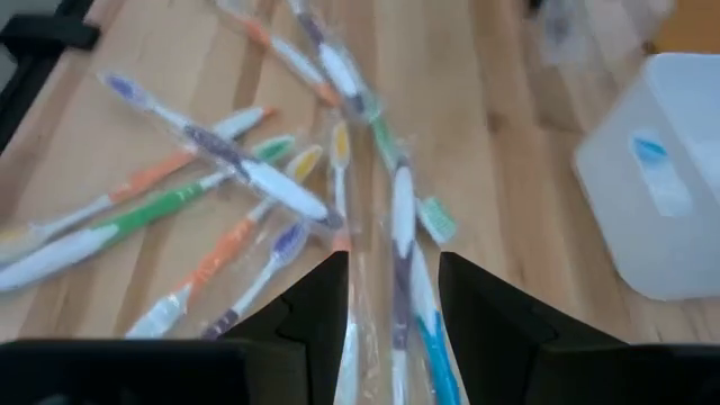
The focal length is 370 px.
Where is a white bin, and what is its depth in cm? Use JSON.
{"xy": [648, 156], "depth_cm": 21.0}
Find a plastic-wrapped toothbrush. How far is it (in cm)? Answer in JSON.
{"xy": [24, 237], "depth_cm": 19.4}
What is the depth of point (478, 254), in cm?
23.3
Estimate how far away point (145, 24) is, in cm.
28.7
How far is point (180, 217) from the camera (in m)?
0.219
